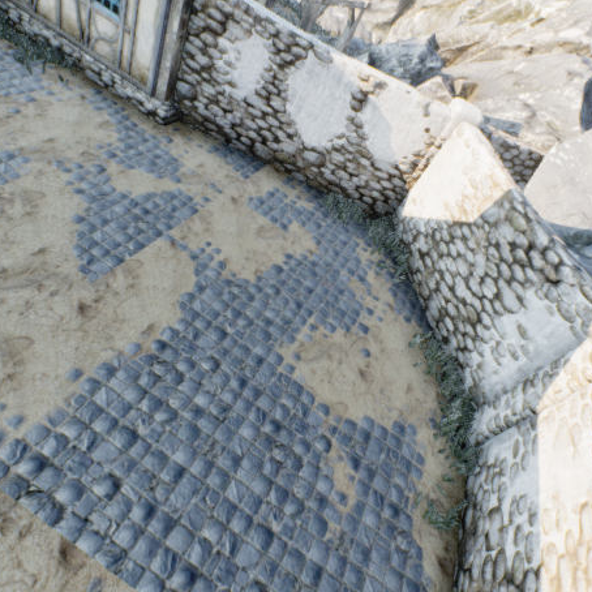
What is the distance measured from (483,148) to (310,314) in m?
4.76

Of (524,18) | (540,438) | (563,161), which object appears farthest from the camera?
(524,18)

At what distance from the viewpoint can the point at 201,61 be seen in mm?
8830

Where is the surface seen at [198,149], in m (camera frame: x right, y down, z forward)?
(-2.22, -3.39, 9.49)

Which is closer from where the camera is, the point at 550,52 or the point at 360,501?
the point at 360,501

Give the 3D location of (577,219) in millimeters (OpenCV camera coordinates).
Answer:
(5586, -1532, 8095)

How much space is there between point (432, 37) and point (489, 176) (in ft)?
48.1

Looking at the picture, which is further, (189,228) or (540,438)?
(189,228)

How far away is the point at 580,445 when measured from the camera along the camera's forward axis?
4.99 meters

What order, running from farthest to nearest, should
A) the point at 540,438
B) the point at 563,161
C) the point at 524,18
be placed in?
the point at 524,18 → the point at 563,161 → the point at 540,438

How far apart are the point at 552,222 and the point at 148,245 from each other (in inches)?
298

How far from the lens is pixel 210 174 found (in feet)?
29.8

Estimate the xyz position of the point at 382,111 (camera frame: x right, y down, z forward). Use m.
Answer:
(1.89, -4.02, 8.83)

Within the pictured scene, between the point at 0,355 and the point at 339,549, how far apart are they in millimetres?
4772

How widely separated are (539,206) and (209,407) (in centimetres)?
735

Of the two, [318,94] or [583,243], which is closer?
[583,243]

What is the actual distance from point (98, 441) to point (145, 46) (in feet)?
26.2

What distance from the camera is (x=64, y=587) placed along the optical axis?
4124 mm

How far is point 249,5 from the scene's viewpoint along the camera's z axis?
7986 millimetres

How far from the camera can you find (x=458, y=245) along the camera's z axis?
831cm

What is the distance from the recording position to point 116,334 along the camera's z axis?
19.4 feet

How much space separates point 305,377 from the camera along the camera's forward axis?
22.0 feet

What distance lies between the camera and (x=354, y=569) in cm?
522
